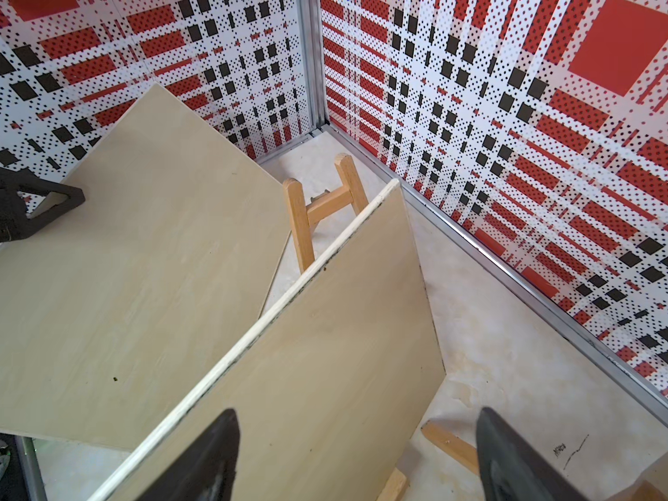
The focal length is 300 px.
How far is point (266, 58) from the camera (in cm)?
62.3
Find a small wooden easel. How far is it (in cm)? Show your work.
Pixel: (328, 202)
Edge pixels: (291, 224), (365, 196)
Size in the image = √((365 − 291)² + (224 − 196)²) = 79 px
Physical size ≈ 9.7 cm
Distance from the camera = focal length × physical size / size in the image = 300 × 9.7 / 79 = 36.8 cm
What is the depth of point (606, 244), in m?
0.439
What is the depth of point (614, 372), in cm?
48.8
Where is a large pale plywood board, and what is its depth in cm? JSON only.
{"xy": [128, 294], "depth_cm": 39.0}
